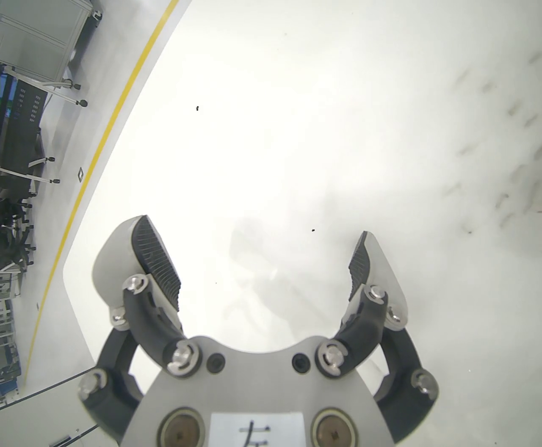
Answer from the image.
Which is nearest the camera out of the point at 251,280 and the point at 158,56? point at 251,280
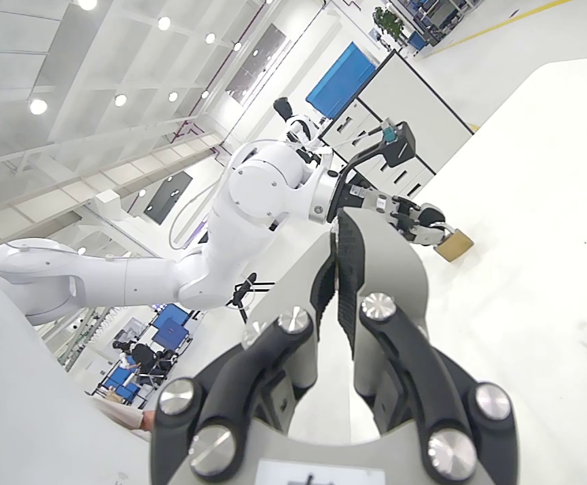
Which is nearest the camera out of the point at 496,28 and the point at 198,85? point at 496,28
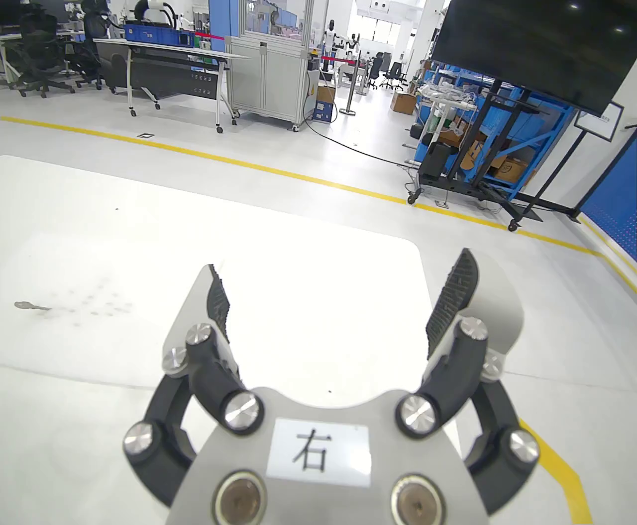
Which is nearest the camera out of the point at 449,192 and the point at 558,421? point at 558,421
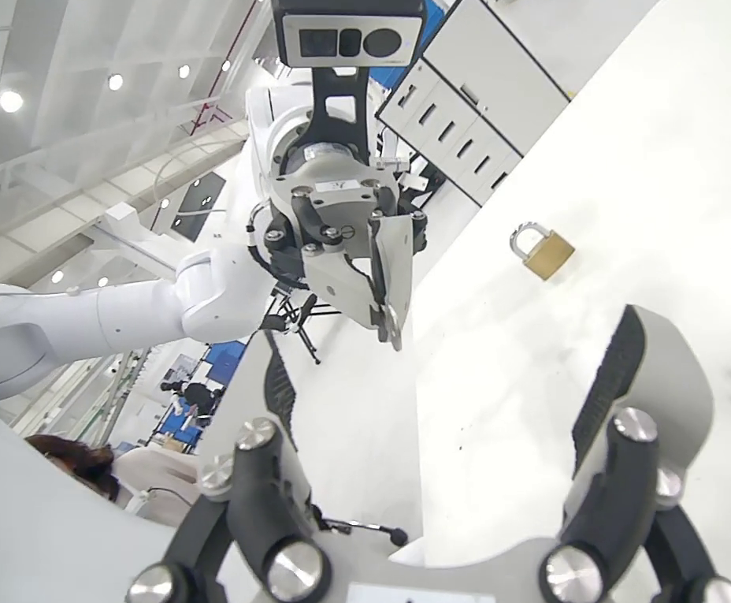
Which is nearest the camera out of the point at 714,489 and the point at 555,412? point at 714,489
